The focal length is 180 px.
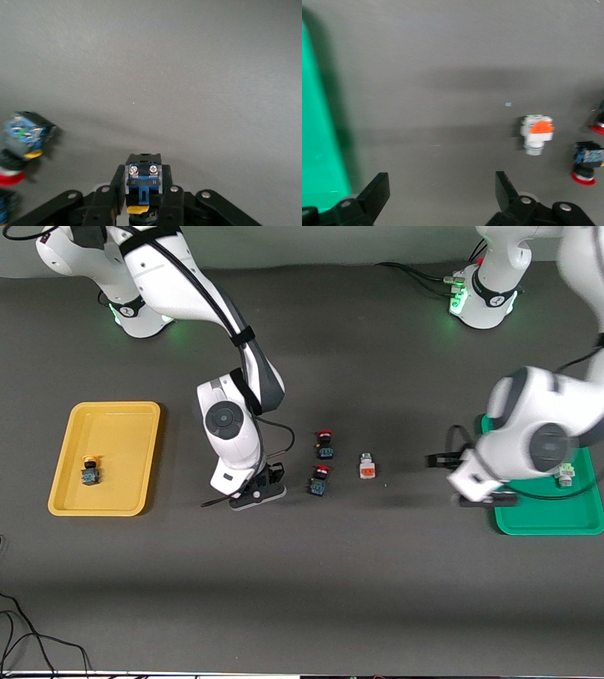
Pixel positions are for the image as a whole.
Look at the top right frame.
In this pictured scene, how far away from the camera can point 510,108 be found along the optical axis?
0.293 meters

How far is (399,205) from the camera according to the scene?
360 millimetres

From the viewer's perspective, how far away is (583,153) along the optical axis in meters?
0.309

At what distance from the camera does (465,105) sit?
28.6cm

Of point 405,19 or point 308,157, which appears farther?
point 308,157

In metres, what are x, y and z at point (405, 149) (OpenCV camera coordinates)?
(-0.084, 0.059, 0.310)

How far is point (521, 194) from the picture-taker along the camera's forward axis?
371 millimetres

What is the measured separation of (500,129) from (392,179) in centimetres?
21.4

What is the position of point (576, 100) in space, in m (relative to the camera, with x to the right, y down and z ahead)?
(0.200, -0.024, 0.295)

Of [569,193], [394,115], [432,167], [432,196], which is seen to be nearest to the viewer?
[394,115]

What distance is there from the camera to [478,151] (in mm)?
321

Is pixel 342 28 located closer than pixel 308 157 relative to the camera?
Yes

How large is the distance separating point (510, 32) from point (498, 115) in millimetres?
123

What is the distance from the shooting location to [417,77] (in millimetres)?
263

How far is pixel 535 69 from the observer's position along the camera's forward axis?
0.887ft

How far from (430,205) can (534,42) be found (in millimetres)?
346

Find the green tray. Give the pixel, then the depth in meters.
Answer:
(318, 156), 0.302 meters

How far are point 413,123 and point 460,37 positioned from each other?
0.146m
